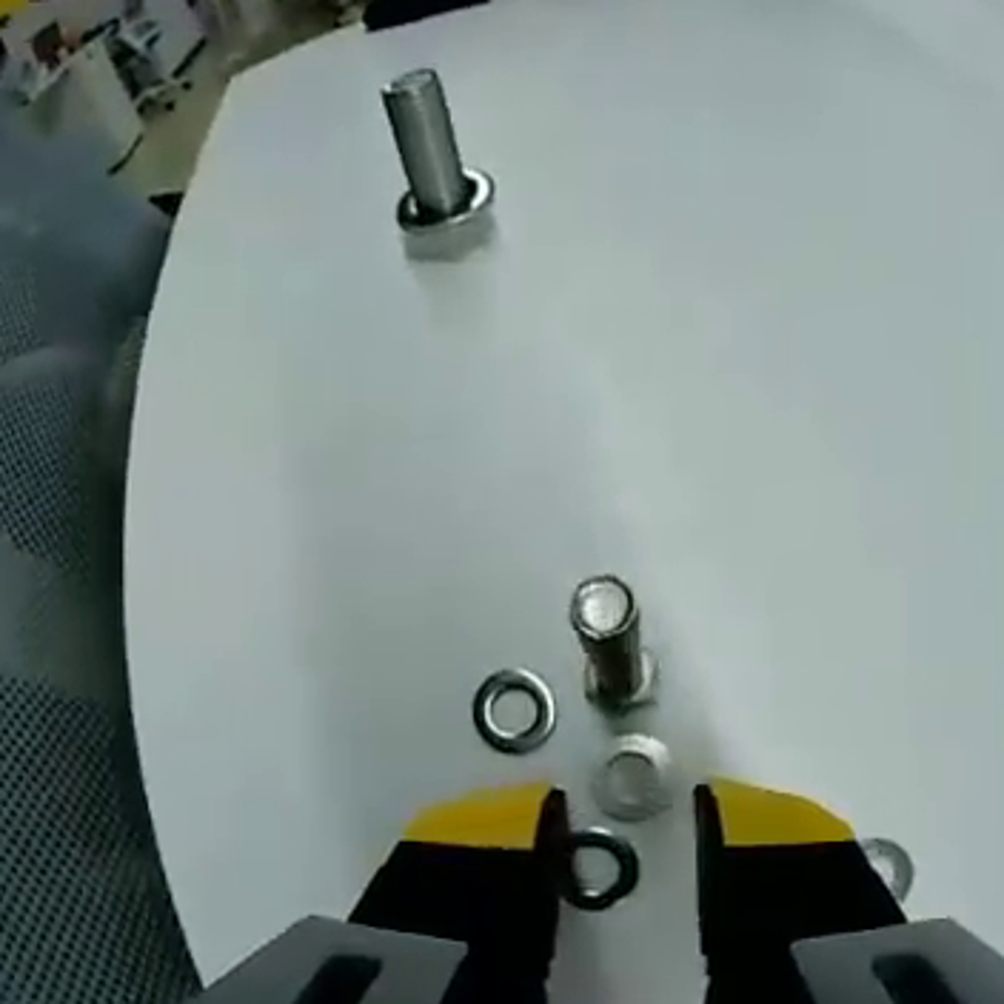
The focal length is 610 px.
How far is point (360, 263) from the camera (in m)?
0.210
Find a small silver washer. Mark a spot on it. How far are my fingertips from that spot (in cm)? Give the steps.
Where the fingertips would meet: pixel (644, 769), depth ≈ 12.8 cm
Small silver washer: pixel (511, 680), depth ≈ 14.1 cm
Ahead = object depth − fingertip depth = 14.1 − 12.8 = 1.3 cm
Right of the fingertips ≈ -3.1 cm
Down from the fingertips ≈ -1.7 cm
Distance = √(ahead² + right² + down²) = √(1.3² + (-3.1)² + (-1.7)²) = 3.8 cm
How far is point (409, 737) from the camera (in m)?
0.138
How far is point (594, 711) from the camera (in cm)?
13.8
